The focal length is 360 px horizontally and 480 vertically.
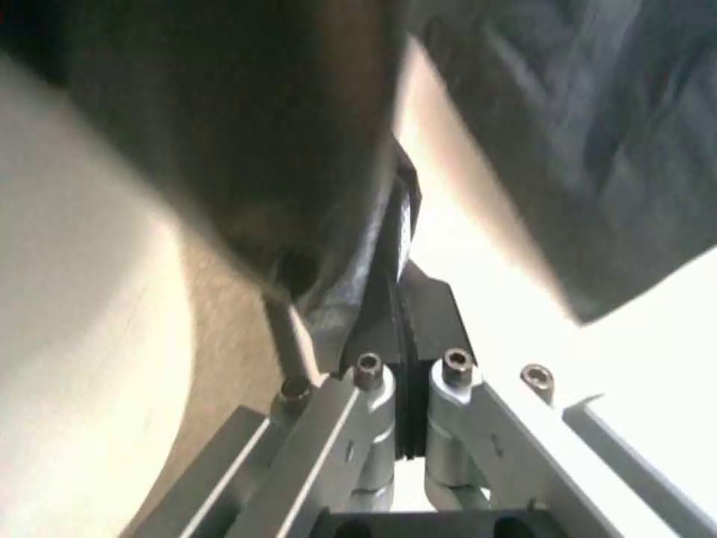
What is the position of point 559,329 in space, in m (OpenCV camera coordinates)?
(0.173, 0.039, 0.314)

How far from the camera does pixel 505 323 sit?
0.346 m

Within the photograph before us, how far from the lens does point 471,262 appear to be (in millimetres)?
370

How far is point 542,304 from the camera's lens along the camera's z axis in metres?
0.324

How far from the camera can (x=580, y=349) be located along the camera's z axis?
0.302 m

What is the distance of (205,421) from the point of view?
474mm

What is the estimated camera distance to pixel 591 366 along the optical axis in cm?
29.6

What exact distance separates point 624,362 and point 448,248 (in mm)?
171

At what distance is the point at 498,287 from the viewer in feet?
1.154

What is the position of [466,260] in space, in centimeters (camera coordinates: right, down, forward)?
(10.9, -0.7, 37.4)

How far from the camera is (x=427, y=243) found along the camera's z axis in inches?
15.96

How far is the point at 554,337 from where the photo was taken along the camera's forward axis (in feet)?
1.035

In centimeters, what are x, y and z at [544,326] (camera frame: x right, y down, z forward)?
(16.4, 3.8, 32.2)
